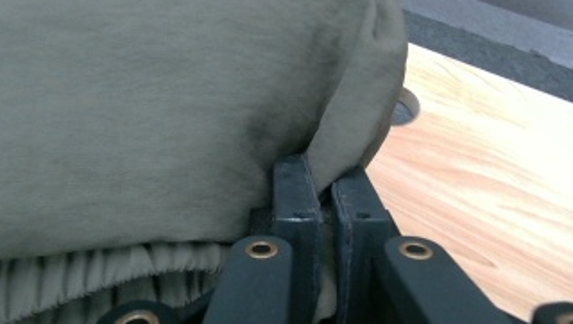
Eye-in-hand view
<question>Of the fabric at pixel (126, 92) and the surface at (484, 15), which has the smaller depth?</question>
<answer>The fabric at pixel (126, 92)</answer>
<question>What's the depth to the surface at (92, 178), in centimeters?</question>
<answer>8.3cm</answer>
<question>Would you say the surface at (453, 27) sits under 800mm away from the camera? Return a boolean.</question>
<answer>False</answer>
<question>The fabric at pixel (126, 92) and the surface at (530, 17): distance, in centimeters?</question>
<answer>164.7cm</answer>
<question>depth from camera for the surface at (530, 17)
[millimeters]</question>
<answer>1378mm</answer>
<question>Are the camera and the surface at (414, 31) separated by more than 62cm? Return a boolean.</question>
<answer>True</answer>
